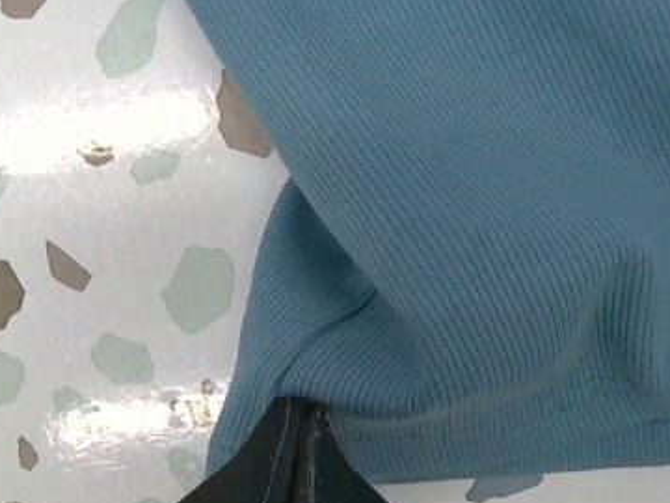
Of point (358, 252) and point (144, 15), the one sitting further away is point (144, 15).
In camera coordinates, point (402, 114) has a depth of 0.143 m.
By my estimate, point (484, 382) is 0.134 m from the camera.
The distance from the camera to point (510, 203) is 0.137 m.
